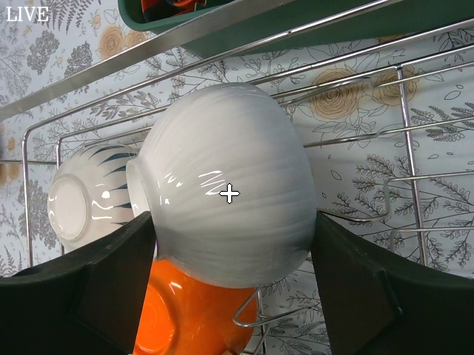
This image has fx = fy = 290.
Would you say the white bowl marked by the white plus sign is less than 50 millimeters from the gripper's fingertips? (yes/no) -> Yes.
